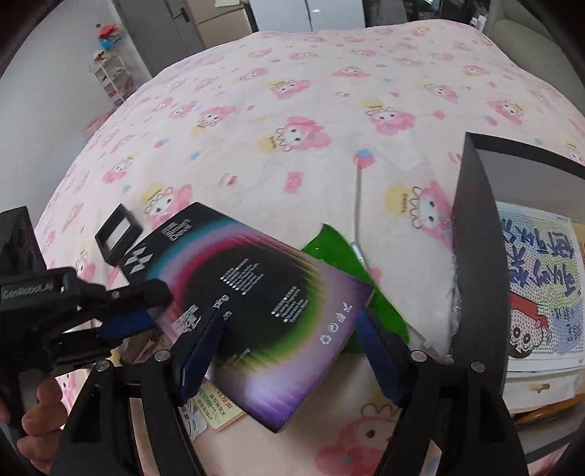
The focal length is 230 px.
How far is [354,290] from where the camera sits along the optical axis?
13.5cm

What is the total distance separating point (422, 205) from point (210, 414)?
0.283m

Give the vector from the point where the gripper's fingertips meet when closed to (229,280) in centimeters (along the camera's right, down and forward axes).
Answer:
(-4.1, -1.6, 1.7)

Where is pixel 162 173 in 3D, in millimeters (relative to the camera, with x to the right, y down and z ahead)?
(-202, -123, 302)

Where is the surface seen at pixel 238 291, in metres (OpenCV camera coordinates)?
(-0.033, 0.026, 0.140)

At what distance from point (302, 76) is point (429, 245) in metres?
0.418

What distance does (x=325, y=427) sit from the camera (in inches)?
5.03

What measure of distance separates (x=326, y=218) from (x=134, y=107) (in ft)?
3.023

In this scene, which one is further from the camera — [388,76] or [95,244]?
[388,76]

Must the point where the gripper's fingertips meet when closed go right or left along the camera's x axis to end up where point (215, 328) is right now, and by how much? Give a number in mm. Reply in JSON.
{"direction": "left", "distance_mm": 37}

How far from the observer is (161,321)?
0.132 metres

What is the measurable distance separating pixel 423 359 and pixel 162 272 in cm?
17.4

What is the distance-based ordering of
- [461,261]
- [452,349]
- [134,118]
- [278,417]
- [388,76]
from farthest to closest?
[134,118], [388,76], [461,261], [452,349], [278,417]

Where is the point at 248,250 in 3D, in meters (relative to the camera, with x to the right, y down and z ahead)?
(-0.030, 0.000, 0.161)

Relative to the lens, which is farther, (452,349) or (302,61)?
(302,61)

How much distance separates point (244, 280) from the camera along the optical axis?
14.6 cm

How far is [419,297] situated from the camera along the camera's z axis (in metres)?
0.164

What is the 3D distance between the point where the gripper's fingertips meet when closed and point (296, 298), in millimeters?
10

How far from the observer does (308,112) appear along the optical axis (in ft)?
0.982

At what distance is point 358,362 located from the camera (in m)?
0.148

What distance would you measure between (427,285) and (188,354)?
0.184 m

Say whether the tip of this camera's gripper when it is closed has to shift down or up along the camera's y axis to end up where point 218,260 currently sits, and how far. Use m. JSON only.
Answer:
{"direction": "up", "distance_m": 0.029}

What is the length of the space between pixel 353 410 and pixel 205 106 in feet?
1.816

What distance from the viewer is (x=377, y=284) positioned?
17.6 centimetres

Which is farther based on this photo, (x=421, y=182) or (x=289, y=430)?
(x=421, y=182)

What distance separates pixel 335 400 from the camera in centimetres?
13.7

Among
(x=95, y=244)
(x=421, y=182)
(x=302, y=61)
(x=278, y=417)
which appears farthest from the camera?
(x=302, y=61)
